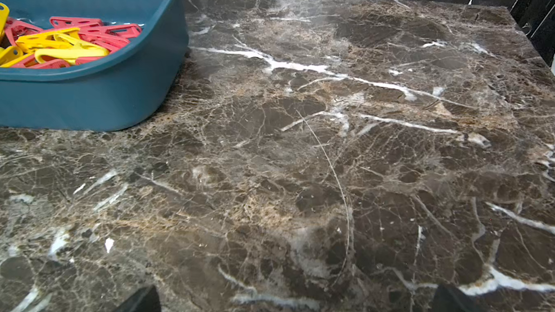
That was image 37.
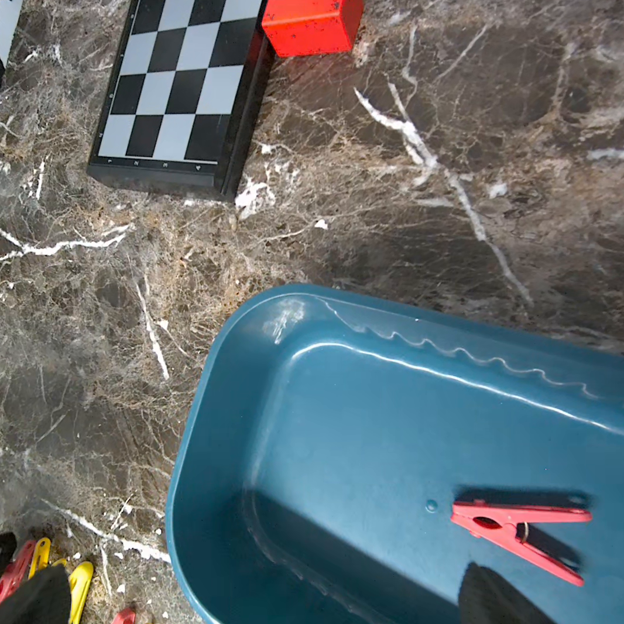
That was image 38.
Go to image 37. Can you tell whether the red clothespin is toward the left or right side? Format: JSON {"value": "left"}
